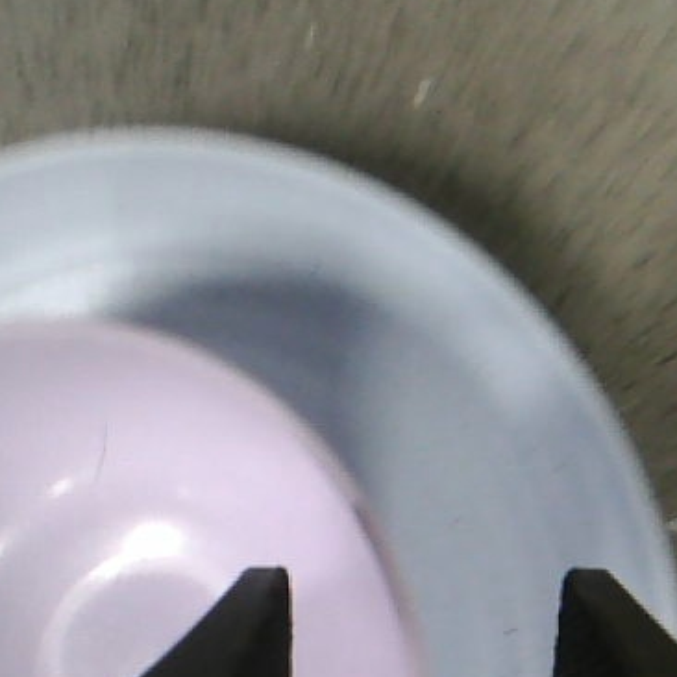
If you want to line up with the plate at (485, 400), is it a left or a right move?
right
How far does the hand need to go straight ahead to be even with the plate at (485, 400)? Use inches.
~3.0 inches
